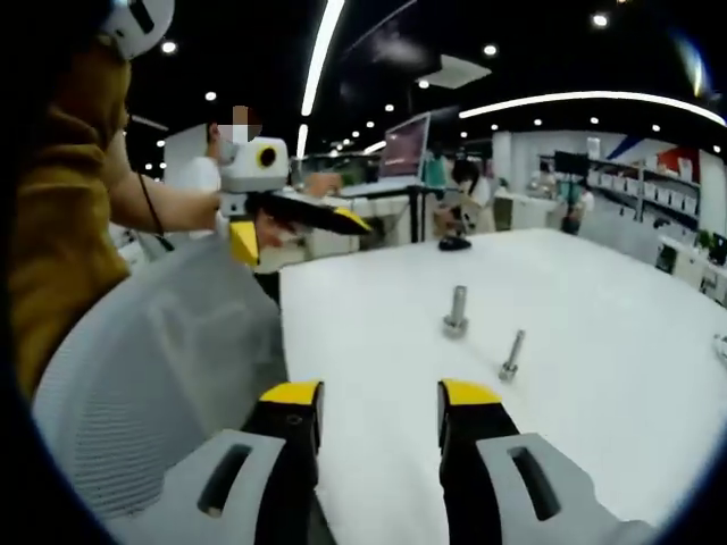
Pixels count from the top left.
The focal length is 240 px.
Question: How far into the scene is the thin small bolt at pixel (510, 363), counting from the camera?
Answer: 20.9 cm

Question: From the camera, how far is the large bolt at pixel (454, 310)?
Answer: 28.6 cm

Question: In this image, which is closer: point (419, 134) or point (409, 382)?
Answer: Point (409, 382)

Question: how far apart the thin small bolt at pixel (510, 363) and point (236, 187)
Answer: 36.0 cm

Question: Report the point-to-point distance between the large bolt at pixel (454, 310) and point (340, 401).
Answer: 17.3 cm

